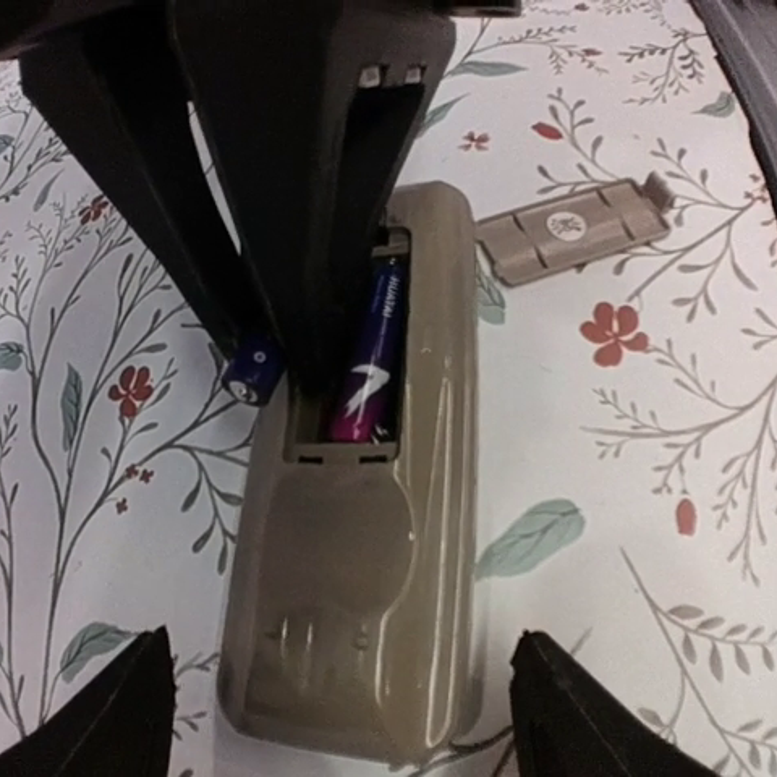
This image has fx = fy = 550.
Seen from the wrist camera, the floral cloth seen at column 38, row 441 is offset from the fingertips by 9 centimetres left.
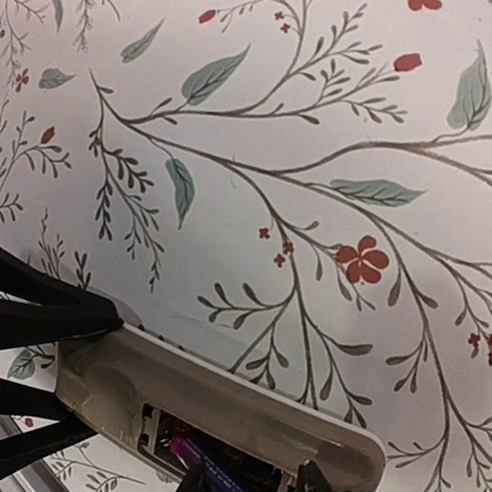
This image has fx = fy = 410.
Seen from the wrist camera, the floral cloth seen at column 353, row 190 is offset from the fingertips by 3 centimetres right.
